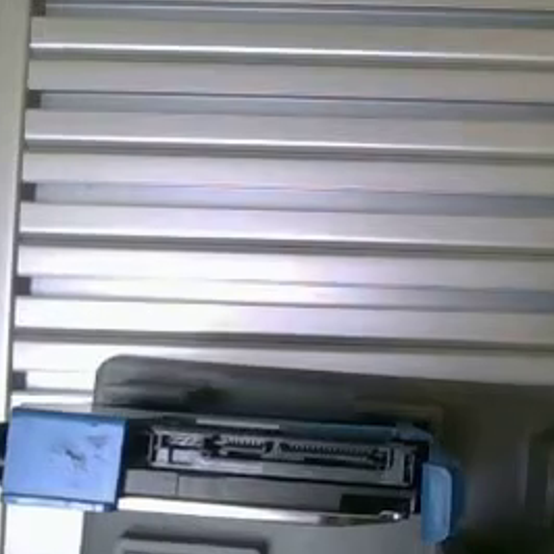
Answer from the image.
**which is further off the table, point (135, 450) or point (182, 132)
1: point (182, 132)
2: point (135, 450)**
2: point (135, 450)

